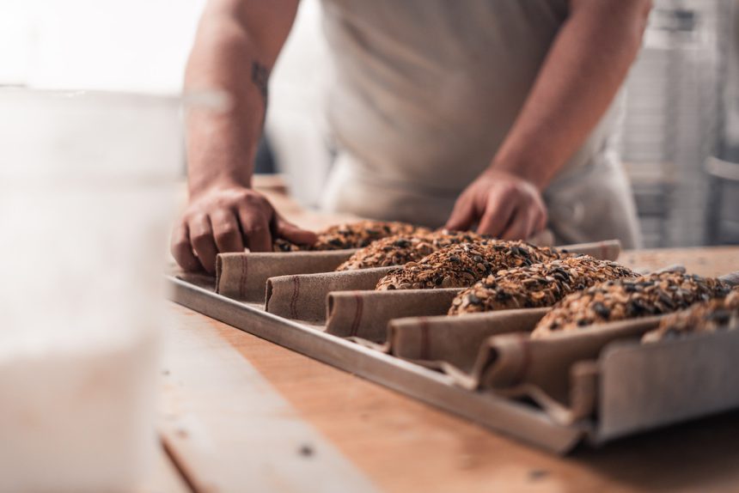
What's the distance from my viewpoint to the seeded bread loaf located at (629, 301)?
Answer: 108.8 cm
